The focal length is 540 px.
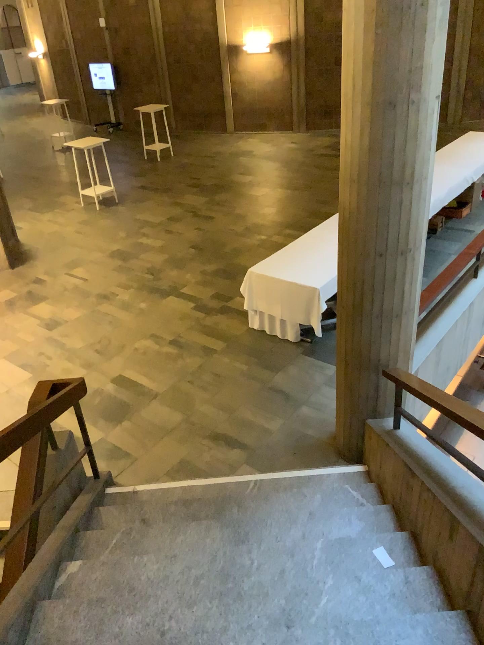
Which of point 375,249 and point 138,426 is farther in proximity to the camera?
point 138,426

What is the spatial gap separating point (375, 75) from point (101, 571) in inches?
117

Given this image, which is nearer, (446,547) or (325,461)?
(446,547)

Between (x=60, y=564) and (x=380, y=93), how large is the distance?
306cm

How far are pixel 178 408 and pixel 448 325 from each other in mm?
2547

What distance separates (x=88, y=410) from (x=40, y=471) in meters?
1.87

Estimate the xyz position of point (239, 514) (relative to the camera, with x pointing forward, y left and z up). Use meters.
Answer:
(3.35, 0.01, -1.24)

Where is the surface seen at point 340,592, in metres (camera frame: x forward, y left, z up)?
(2.49, -0.46, -1.28)

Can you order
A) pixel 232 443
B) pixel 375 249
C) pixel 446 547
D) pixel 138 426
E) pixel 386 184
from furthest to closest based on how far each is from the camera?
pixel 138 426 → pixel 232 443 → pixel 375 249 → pixel 386 184 → pixel 446 547

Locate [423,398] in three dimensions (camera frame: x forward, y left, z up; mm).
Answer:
(2773, -943, -427)

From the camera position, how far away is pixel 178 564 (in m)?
2.84

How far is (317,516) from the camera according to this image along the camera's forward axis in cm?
326

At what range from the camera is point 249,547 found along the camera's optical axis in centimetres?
295

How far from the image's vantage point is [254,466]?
4168 millimetres

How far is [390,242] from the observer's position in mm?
3178

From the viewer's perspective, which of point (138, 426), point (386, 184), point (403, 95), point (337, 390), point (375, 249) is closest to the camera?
point (403, 95)

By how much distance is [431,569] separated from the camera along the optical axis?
8.44 ft

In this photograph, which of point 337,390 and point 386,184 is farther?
point 337,390

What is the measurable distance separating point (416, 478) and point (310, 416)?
6.40 ft

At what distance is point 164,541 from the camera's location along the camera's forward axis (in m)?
3.10

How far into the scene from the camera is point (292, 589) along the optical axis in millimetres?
2533

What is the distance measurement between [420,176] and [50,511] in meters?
3.07

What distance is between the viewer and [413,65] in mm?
2697
